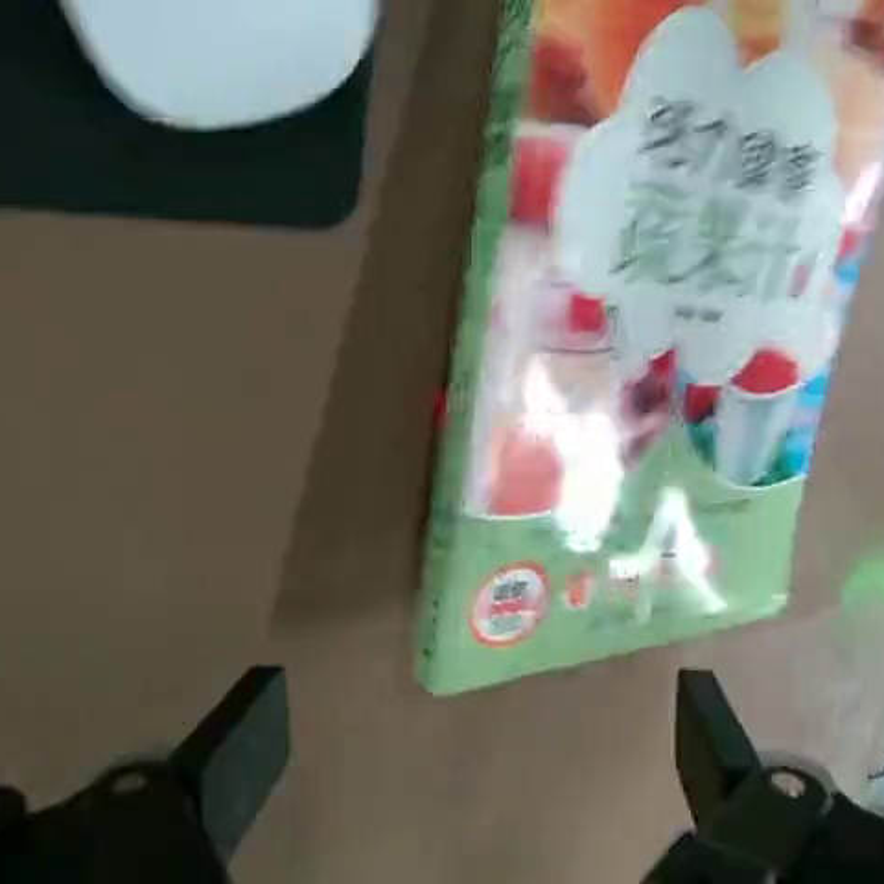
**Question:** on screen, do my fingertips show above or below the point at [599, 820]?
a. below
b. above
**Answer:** b. above

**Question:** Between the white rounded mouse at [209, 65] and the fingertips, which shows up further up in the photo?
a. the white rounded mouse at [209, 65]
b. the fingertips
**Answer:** a. the white rounded mouse at [209, 65]

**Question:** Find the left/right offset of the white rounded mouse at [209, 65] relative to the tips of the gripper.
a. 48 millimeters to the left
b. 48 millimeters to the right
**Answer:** a. 48 millimeters to the left

